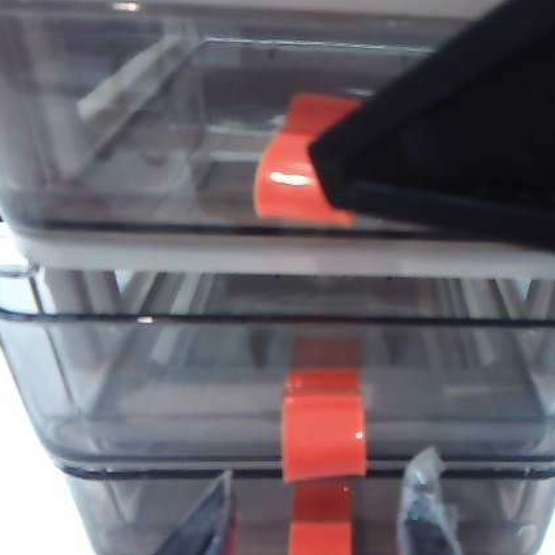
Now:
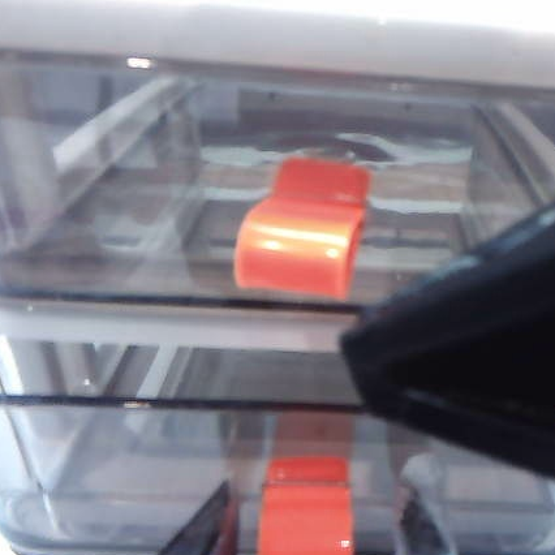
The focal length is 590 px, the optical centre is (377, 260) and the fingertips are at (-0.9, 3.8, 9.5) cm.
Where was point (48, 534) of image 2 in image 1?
[86, 450]
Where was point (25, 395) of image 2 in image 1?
[61, 314]
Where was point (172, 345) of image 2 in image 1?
[196, 273]
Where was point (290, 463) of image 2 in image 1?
[306, 375]
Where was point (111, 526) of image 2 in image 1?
[142, 444]
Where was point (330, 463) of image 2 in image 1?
[341, 374]
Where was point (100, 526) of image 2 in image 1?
[133, 444]
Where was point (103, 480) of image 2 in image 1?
[134, 405]
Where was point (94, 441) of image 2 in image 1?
[126, 370]
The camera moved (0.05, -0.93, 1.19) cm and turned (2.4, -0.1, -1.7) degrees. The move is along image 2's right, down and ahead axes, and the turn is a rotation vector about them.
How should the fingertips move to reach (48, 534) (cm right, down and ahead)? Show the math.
In image 1: (86, 450)
Lens distortion: small
With the camera's turn undone = (86, 450) rotated by (-2.4, 0.1, 1.7) degrees = (77, 469)
Shift in y = 469 - 534 = -65 px
Pixels from centre = 469 - 260 = 209 px
Depth = (focal length * move down - pixels from centre * move ahead) / shift = (590 * (-0.93) - 209 * 1.19) / (-65) = (-548.7 - 248.71) / (-65) = -797.41 / (-65) = 12.3 cm
Right of the camera = (x - centre x) * depth / focal length = (48 - 377) * 12.3 / 590 = -6.9 cm
Down from the camera = (y - centre y) * depth / focal length = (534 - 260) * 12.3 / 590 = 5.7 cm
From the fingertips = (right, down, depth) - fingertips = (-6.9, 5.7, 12.3) - (-0.9, 3.8, 9.5) = (-6.0, 1.9, 2.8) cm
Between the fingers? no
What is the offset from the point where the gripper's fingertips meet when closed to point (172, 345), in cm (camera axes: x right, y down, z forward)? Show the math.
In image 1: (196, 273)
Lens distortion: small
With the camera's turn undone = (196, 273) rotated by (-2.4, 0.1, 1.7) degrees = (196, 292)
Shift in y = 292 - 345 = -53 px
Pixels from centre = 292 - 260 = 32 px
Depth = (focal length * move down - pixels from centre * move ahead) / shift = (590 * (-0.93) - 32 * 1.19) / (-53) = (-548.7 - 38.08) / (-53) = -586.78 / (-53) = 11.1 cm
Right of the camera = (x - centre x) * depth / focal length = (172 - 377) * 11.1 / 590 = -3.9 cm
Down from the camera = (y - centre y) * depth / focal length = (345 - 260) * 11.1 / 590 = 1.6 cm
From the fingertips = (right, down, depth) - fingertips = (-3.9, 1.6, 11.1) - (-0.9, 3.8, 9.5) = (-3.0, -2.2, 1.6) cm
Between the fingers? no
